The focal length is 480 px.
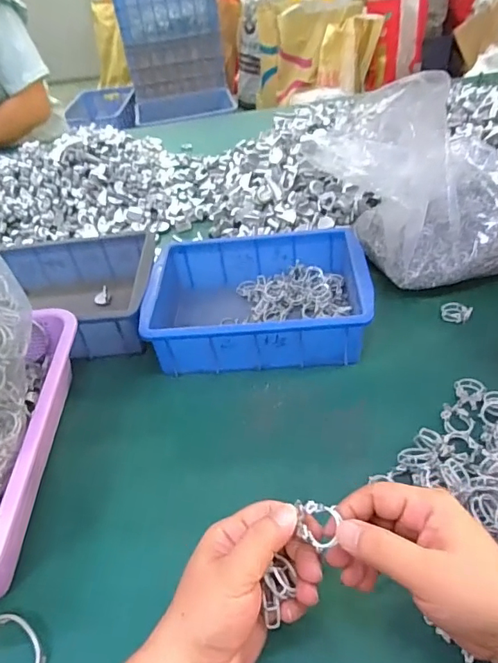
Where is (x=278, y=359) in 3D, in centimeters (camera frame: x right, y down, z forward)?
(3.2, 3.0, 51.2)

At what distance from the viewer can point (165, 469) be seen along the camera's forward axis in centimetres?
44.8

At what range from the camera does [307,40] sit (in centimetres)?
204.1

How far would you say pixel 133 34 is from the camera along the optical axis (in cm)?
227.9

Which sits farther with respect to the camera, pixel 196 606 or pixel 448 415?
pixel 448 415

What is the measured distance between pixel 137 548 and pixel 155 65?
255.0 cm

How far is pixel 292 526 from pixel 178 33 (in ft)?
8.544

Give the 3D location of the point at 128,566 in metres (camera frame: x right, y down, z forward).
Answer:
(-0.100, 0.194, 0.392)

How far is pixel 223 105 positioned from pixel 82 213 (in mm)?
2018

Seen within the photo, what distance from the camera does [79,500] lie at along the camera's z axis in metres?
0.429

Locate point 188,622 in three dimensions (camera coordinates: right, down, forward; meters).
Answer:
(-0.034, 0.163, 0.266)

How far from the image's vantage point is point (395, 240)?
56.1 cm

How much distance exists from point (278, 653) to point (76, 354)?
376 millimetres

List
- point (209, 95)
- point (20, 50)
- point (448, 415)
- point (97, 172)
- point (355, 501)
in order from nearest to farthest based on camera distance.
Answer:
point (355, 501)
point (448, 415)
point (97, 172)
point (20, 50)
point (209, 95)

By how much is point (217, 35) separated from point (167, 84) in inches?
13.62

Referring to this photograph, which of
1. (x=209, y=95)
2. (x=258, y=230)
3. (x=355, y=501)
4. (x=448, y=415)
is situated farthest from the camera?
(x=209, y=95)

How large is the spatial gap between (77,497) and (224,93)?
8.059ft

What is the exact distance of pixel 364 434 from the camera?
0.464m

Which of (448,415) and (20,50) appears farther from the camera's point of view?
(20,50)

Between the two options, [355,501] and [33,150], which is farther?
[33,150]

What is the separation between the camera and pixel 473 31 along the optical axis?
7.259ft

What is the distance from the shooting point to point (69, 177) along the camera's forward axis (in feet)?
2.555

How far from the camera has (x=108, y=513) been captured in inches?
16.64
